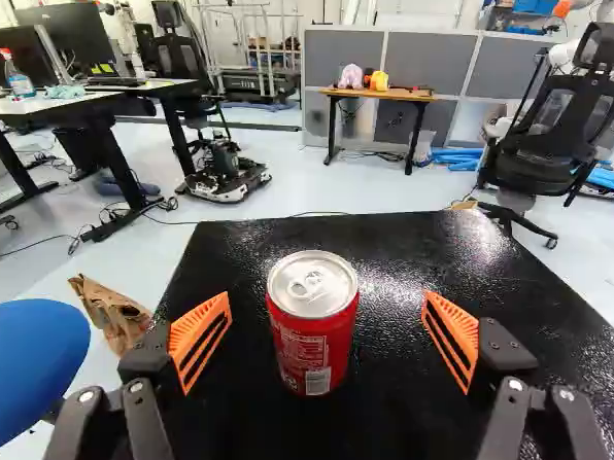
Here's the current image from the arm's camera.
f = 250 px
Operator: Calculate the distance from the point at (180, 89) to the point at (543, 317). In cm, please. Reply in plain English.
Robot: I get 220.0 centimetres.
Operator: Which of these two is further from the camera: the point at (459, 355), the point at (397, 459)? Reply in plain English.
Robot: The point at (397, 459), I'd say.
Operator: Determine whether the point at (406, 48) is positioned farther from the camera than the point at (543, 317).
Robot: Yes
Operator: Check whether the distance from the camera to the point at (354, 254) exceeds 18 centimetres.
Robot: Yes
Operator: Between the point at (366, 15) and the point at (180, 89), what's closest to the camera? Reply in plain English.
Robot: The point at (180, 89), it seems.
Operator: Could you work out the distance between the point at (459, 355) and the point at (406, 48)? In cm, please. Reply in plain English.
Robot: 306.0 centimetres
